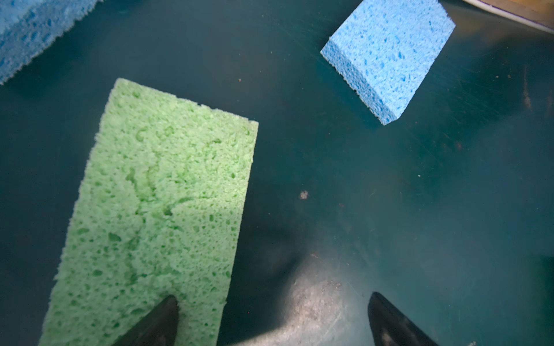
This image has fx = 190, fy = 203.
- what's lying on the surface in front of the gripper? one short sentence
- a green sponge and some blue sponges are lying on it.
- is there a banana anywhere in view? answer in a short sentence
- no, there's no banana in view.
- In this picture, how far from the camera is the spot at pixel (149, 334)? No need to be exact.
- 7cm
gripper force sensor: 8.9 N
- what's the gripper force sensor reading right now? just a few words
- 8.9 N
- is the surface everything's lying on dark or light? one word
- dark
- I want to know how far the spot at pixel (352, 285) is from the camera. No need to be exact.
- 13cm
- What is the distance between the camera and the spot at pixel (53, 138)? No need to be exact.
- 10cm
- Compare the depth of the spot at pixel (178, 94) and the green sponge near (156, 209); which is closer to the camera?
- the green sponge near (156, 209)
